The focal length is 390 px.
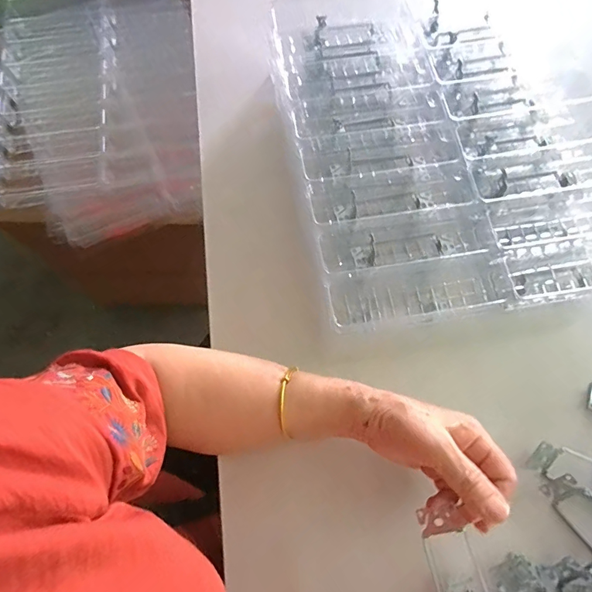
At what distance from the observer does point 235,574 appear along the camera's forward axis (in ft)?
1.168

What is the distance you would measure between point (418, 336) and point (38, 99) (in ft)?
2.432

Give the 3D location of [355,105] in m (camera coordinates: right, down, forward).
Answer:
(0.071, -0.220, 0.465)

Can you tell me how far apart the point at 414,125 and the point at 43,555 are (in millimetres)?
488

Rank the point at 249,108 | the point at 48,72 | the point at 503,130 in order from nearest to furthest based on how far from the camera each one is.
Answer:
the point at 503,130
the point at 249,108
the point at 48,72

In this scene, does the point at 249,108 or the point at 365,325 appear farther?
the point at 249,108

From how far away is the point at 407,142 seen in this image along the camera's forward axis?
0.446 metres

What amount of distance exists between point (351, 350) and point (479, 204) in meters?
0.201

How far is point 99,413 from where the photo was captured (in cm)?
27.2

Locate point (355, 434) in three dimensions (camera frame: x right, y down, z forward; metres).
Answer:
(0.055, 0.126, 0.348)

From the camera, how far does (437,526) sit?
0.294m

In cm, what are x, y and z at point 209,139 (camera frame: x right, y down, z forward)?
(-11.2, -20.5, 53.1)

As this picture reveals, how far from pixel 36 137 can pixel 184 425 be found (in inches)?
22.54

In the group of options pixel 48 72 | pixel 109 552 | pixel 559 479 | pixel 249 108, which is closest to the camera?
pixel 109 552

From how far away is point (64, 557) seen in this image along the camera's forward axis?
0.193m

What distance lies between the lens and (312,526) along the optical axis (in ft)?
1.236

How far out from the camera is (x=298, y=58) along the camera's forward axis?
49.3 cm

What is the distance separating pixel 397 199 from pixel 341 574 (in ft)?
1.243

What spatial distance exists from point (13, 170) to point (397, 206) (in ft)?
1.940

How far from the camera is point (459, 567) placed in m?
0.342

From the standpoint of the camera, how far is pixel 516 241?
0.398 m

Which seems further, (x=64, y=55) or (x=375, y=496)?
(x=64, y=55)

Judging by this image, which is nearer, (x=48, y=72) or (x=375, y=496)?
(x=375, y=496)
